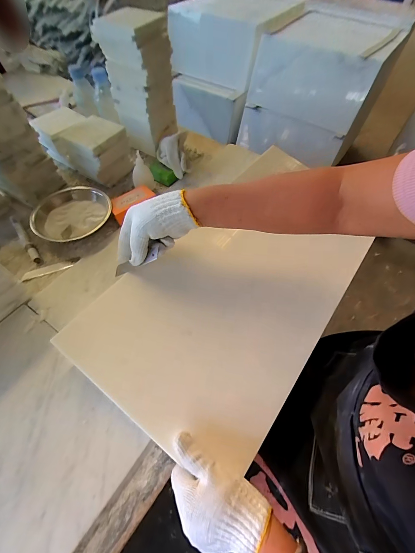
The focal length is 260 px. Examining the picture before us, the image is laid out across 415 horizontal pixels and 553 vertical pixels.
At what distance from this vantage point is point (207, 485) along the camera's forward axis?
28.5cm

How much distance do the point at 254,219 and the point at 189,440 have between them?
0.981 feet

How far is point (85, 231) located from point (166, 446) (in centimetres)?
39.6

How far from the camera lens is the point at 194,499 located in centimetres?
27.9

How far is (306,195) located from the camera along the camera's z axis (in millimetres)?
329

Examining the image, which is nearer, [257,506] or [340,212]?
[257,506]

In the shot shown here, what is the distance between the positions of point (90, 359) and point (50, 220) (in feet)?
1.062

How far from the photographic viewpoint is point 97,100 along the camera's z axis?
63.8cm

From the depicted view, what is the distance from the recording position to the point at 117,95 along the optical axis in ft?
1.874

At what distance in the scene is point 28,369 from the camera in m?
0.366

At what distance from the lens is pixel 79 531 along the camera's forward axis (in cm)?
28.5

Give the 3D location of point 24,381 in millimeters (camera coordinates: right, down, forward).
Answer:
(-256, 148, 359)

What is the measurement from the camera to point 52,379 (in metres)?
0.360

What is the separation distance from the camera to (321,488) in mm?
364

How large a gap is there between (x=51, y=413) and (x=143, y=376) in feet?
0.418

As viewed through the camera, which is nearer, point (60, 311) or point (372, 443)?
point (372, 443)

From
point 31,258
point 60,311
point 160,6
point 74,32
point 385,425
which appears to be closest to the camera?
point 385,425

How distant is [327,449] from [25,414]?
0.437 metres

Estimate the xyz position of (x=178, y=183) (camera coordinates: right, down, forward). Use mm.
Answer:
(-68, -215, 594)

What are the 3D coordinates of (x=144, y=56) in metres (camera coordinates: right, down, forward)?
(-0.119, -0.418, 0.488)

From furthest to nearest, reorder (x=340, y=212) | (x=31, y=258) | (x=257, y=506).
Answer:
(x=31, y=258), (x=340, y=212), (x=257, y=506)

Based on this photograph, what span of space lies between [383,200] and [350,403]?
0.275 metres
